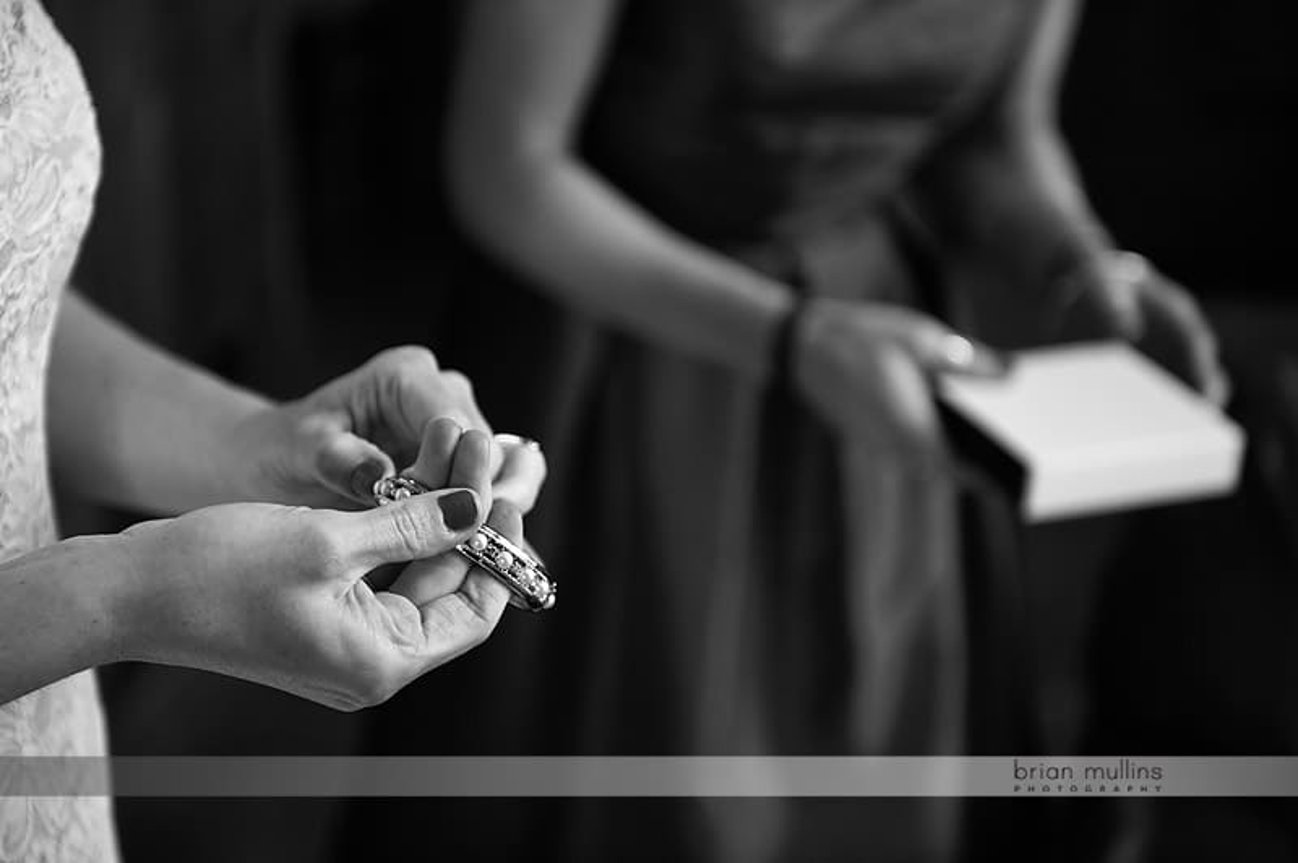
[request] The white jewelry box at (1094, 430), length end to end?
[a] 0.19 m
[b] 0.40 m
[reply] a
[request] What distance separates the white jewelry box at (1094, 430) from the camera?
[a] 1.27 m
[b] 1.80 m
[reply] a
